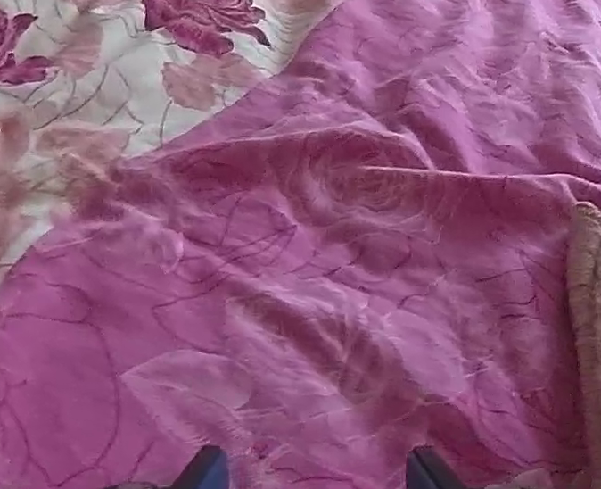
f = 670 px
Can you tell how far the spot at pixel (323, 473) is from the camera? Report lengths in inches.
8.6
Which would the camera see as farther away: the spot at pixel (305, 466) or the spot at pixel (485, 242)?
spot at pixel (485, 242)
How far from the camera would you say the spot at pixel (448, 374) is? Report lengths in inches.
10.0
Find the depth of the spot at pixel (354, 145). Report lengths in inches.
13.5
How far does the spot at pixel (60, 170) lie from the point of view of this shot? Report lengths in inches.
11.8
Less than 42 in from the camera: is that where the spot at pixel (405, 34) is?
Yes
